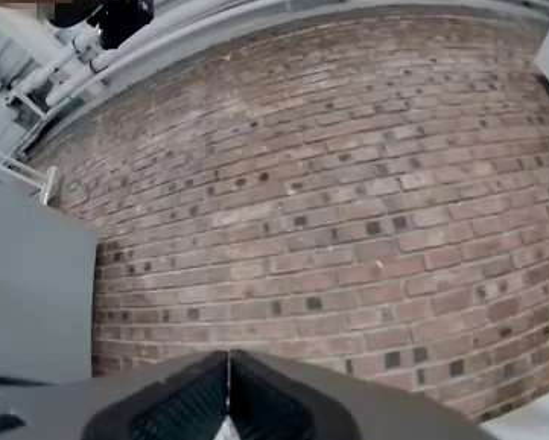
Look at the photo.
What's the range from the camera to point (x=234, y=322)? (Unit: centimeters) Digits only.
62
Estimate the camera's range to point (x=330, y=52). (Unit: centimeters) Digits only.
92
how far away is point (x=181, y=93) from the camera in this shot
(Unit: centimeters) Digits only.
102
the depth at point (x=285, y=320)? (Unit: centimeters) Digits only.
60
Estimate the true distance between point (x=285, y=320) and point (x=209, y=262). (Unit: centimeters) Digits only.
29
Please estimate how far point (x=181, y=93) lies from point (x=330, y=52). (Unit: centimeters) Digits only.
74
